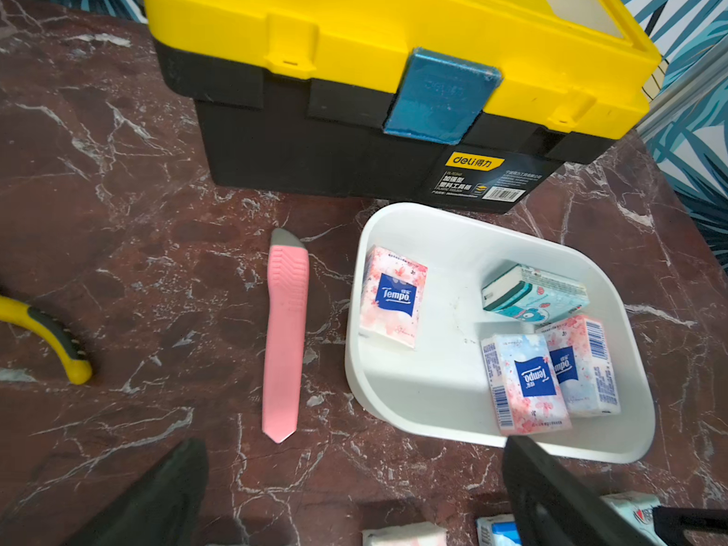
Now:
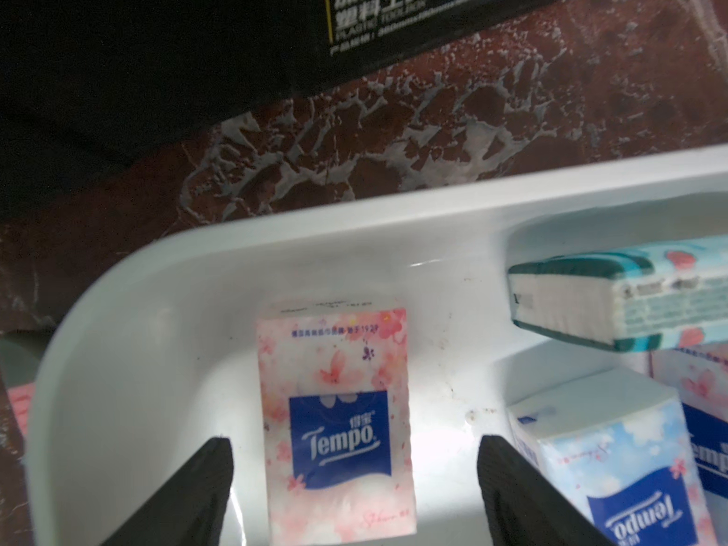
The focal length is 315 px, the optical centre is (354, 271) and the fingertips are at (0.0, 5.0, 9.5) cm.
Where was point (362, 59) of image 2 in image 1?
[437, 200]
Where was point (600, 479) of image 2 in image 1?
[518, 354]
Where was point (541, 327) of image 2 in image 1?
[496, 299]
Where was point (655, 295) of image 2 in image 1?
[529, 275]
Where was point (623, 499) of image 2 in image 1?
[527, 364]
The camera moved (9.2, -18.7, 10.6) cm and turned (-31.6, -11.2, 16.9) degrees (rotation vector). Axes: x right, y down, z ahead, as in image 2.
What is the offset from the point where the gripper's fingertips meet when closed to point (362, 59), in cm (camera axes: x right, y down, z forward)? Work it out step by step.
Same point in image 1: (437, 200)
Lens distortion: small
Without the rotation = (437, 200) rotated by (31.6, 11.2, -16.9) degrees = (487, -104)
Disparity in y = -104 - 59 = -163 px
Pixels from centre = -104 - 271 = -375 px
Depth = (focal length × move down - pixels from centre × move ahead) / disparity = (315 × (-18.7) - (-375) × 10.6) / (-163) = (-5890.5 - (-3975)) / (-163) = -1915.5 / (-163) = 11.8 cm
Right of the camera ≈ 0.3 cm
Down from the camera ≈ -7.5 cm
Offset = (right, down, depth) - fingertips = (0.3, -7.5, 11.8) - (0.0, 5.0, 9.5) = (0.3, -12.5, 2.3) cm
Between the fingers? no
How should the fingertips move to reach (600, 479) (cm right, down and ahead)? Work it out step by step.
Same point in image 1: (518, 354)
Lens distortion: small
Without the rotation = (518, 354) rotated by (31.6, 11.2, -16.9) degrees = (612, 102)
Disparity in y = 102 - 479 = -377 px
Pixels from centre = 102 - 271 = -169 px
Depth = (focal length × move down - pixels from centre × move ahead) / disparity = (315 × (-18.7) - (-169) × 10.6) / (-377) = (-5890.5 - (-1791.4)) / (-377) = -4099.1 / (-377) = 10.9 cm
Right of the camera ≈ 8.6 cm
Down from the camera ≈ 6.8 cm
Offset = (right, down, depth) - fingertips = (8.6, 6.8, 10.9) - (0.0, 5.0, 9.5) = (8.6, 1.8, 1.4) cm
Between the fingers? no
